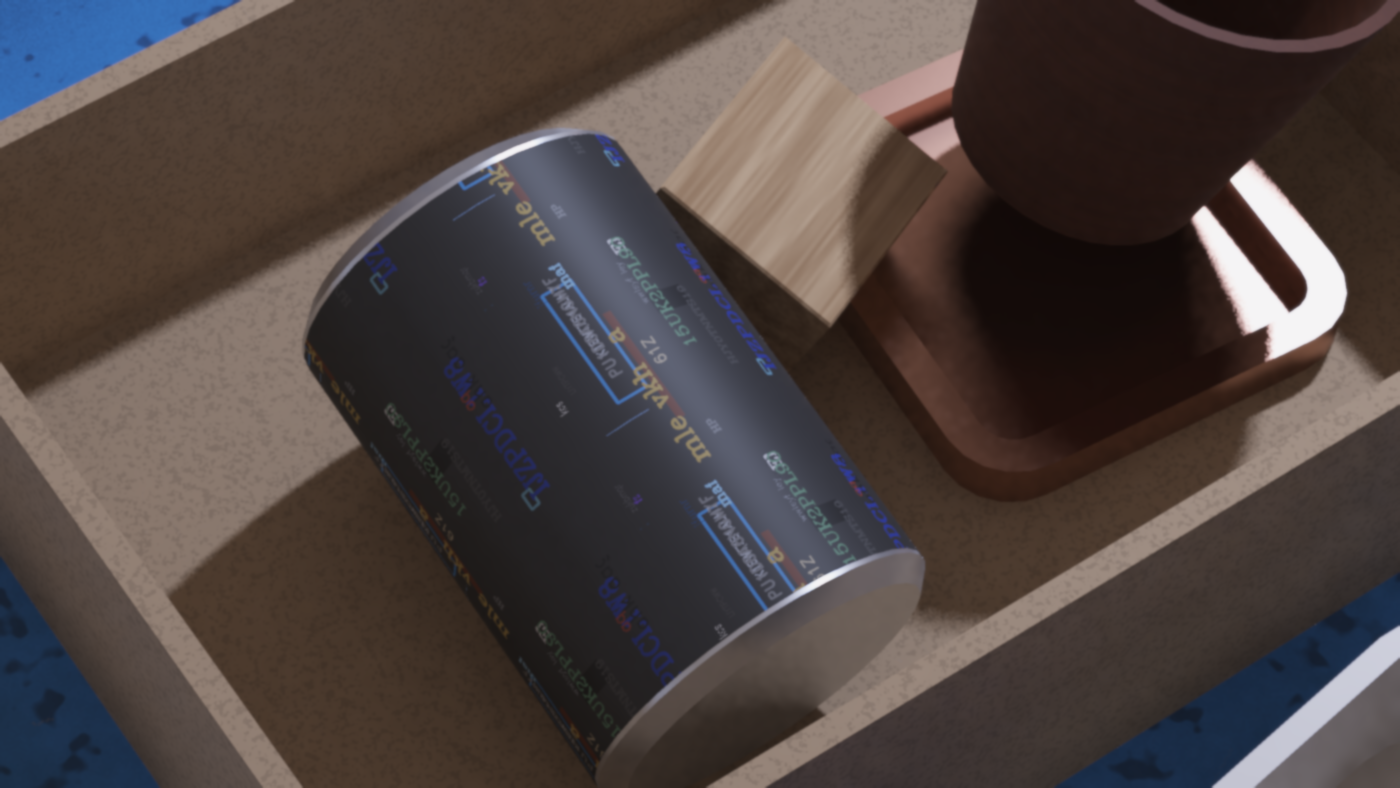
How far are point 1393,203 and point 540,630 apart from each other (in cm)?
23.3

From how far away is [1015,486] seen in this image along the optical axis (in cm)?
80.6

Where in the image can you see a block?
[797, 197]

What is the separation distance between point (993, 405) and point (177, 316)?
170 millimetres

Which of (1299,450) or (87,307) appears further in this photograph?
(87,307)

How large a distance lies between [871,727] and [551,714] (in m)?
0.070

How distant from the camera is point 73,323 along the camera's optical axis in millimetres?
822

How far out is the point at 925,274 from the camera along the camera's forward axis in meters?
0.839

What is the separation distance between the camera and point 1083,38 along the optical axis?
76.6 cm

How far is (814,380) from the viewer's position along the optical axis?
0.827m

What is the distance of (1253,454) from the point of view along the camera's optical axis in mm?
819

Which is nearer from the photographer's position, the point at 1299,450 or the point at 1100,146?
the point at 1299,450

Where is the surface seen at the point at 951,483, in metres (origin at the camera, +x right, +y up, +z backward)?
(0.051, -0.018, -0.813)

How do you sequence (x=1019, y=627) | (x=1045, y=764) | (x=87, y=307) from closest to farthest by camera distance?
(x=1019, y=627), (x=1045, y=764), (x=87, y=307)

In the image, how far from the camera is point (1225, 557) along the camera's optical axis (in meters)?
0.744

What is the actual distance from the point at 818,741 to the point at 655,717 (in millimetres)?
35

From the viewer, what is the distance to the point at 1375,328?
0.837 metres

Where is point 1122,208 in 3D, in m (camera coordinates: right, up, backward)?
(0.085, 0.037, -0.804)
